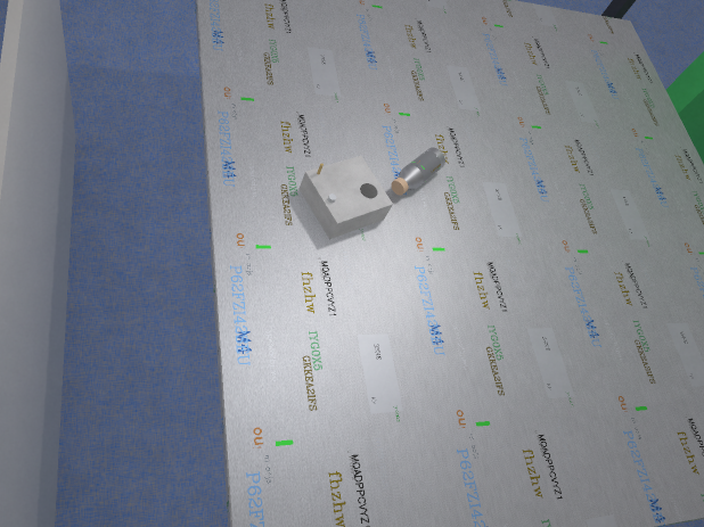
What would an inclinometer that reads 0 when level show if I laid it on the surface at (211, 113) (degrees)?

1

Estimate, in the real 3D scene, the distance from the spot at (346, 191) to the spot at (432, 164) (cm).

20.2

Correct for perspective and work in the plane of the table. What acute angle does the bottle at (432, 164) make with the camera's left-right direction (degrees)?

48

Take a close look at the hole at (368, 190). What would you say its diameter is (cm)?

3.2

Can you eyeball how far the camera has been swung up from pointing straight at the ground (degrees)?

35

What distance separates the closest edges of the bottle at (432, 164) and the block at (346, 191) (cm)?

4.5

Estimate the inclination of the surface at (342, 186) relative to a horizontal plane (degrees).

0

